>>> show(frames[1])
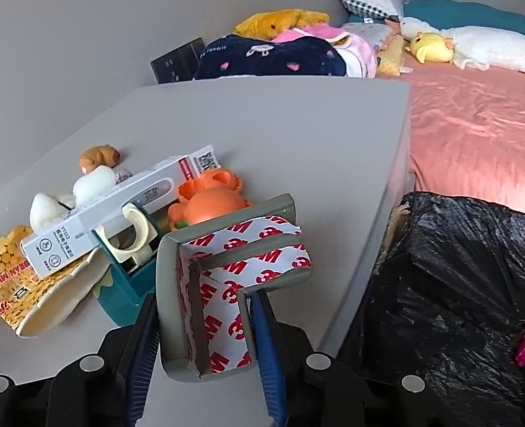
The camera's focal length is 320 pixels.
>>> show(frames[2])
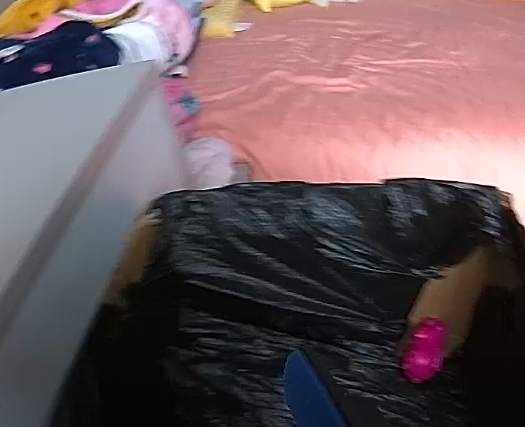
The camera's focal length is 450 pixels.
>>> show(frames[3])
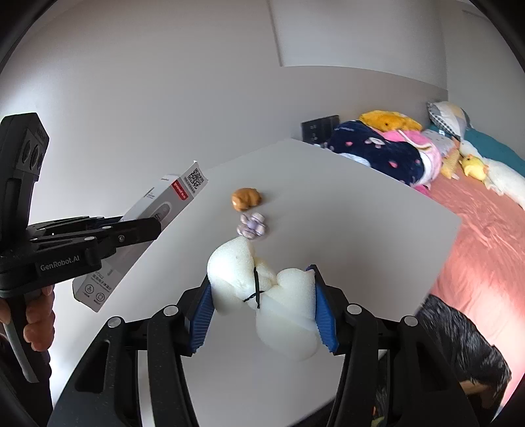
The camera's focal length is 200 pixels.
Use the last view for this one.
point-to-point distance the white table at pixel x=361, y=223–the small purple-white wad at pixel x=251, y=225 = 153 millimetres
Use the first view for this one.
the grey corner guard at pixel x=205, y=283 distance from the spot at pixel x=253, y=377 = 54 millimetres
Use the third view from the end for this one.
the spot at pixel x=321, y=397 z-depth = 67 millimetres
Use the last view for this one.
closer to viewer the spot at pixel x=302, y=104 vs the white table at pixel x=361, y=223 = the white table at pixel x=361, y=223
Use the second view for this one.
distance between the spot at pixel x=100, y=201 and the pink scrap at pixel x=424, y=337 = 327 millimetres
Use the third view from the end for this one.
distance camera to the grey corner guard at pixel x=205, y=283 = 124 millimetres
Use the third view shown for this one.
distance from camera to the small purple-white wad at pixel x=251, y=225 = 271 millimetres
